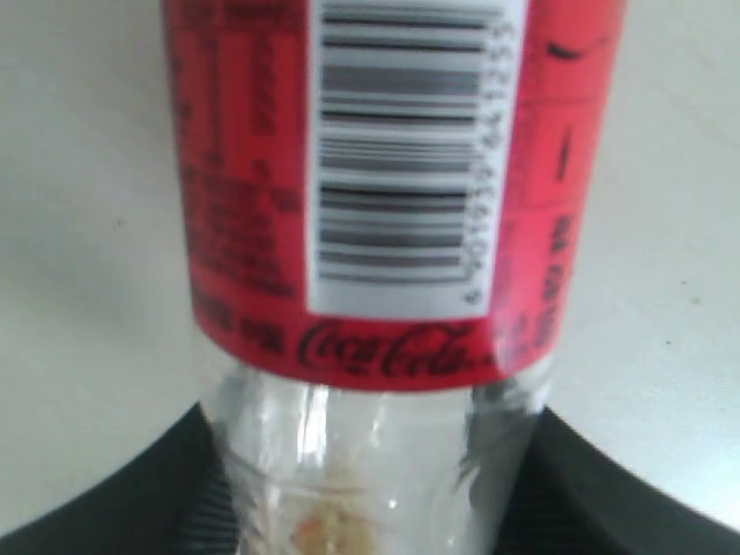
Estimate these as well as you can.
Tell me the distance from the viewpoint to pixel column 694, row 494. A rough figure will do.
Approx. 191mm.

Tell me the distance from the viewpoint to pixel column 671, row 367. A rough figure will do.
Approx. 173mm.

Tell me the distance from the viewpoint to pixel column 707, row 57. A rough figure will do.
Approx. 145mm.

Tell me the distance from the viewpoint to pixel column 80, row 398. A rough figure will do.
Approx. 135mm.

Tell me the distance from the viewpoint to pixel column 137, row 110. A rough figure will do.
Approx. 120mm.

